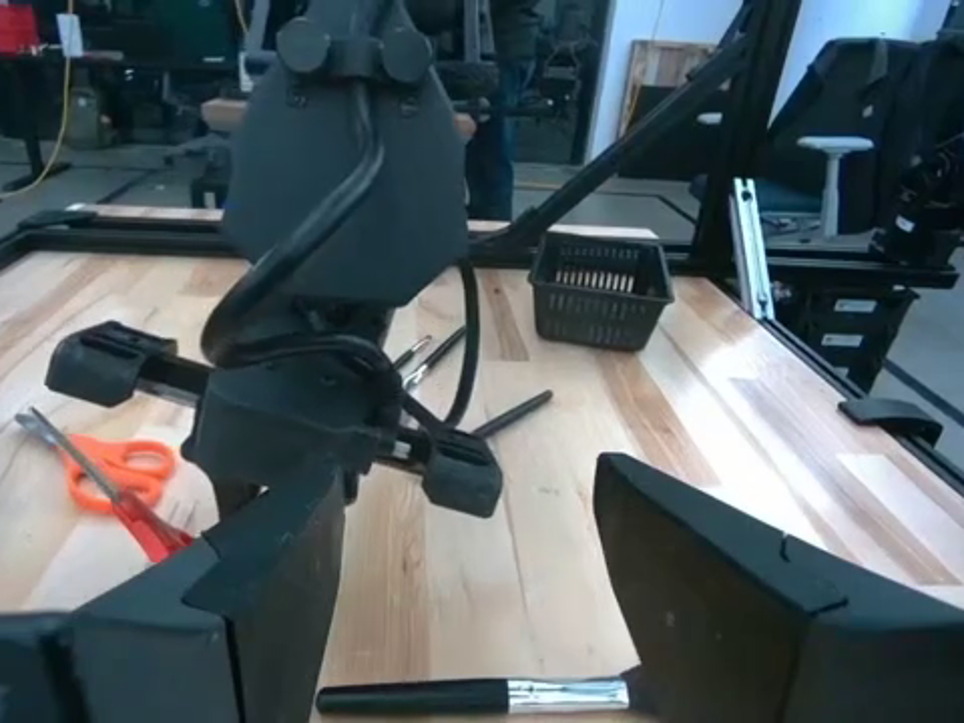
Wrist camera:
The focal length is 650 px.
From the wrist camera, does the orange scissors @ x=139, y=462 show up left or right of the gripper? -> left
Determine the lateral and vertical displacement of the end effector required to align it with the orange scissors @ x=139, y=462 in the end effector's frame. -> left 6.8 inches / down 4.9 inches
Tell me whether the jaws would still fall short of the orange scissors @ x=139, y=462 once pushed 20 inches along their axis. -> no
